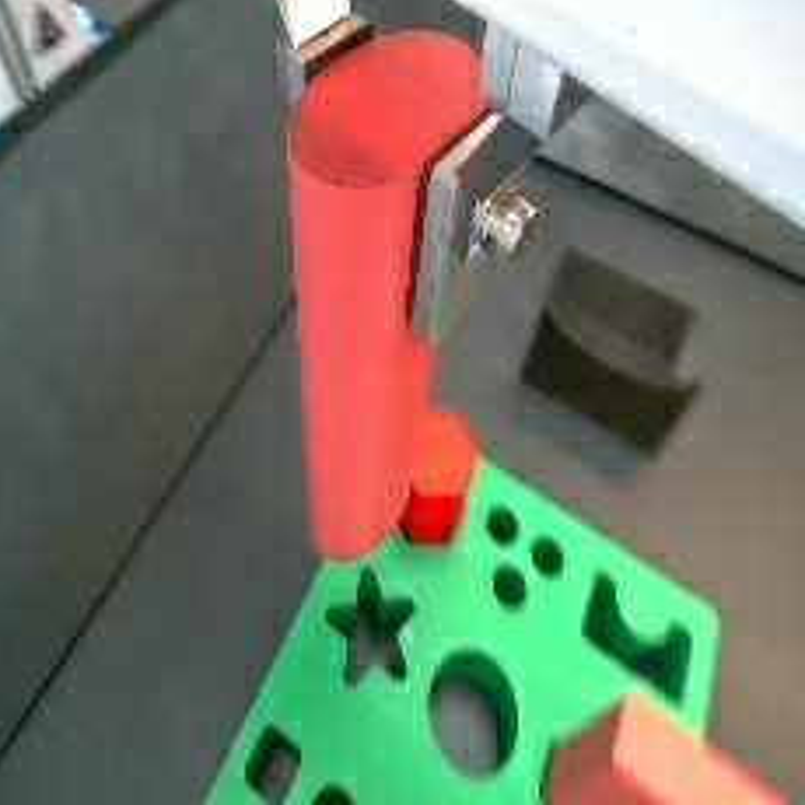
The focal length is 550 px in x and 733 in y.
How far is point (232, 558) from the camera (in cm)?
41.1
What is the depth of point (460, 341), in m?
0.50
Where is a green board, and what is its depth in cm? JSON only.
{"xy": [533, 610], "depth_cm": 34.4}
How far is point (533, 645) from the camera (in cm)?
33.4
